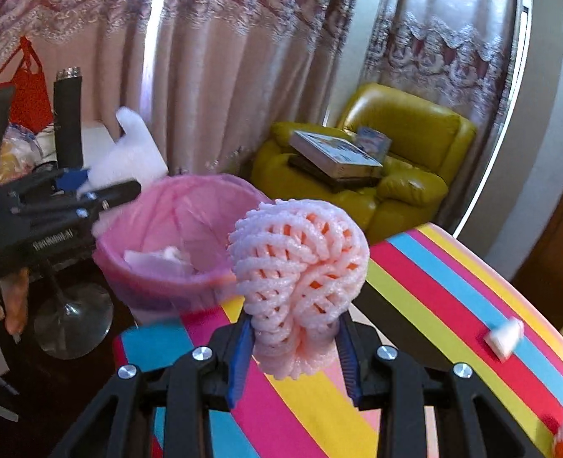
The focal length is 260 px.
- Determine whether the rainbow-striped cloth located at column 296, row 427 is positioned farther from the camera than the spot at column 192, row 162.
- No
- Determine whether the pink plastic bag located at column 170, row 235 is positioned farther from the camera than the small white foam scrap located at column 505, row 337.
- Yes
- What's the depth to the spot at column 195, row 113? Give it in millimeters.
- 973 mm
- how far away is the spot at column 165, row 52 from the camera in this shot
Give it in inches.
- 26.9 in
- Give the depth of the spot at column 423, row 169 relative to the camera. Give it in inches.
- 48.9 in
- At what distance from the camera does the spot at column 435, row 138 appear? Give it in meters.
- 1.170 m
